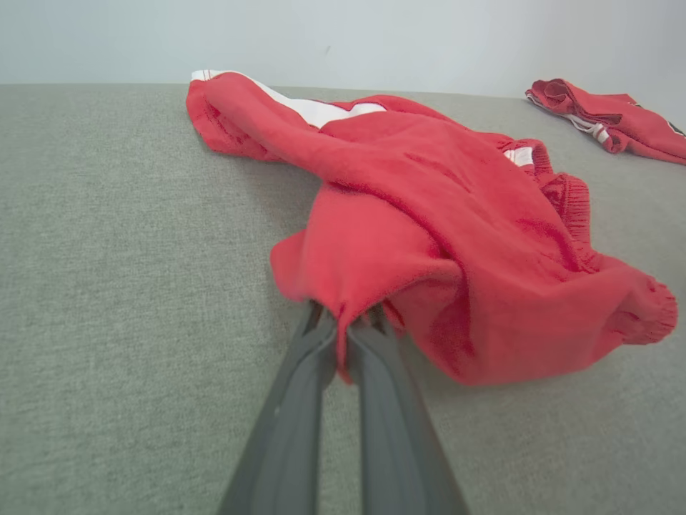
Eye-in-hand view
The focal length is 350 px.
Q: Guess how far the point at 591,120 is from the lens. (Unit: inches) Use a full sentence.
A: Seen from the camera, the point at 591,120 lies at a depth of 16.4 inches.
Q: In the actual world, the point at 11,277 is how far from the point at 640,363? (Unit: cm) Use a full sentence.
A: The vector from the point at 11,277 to the point at 640,363 has a length of 34.6 centimeters.
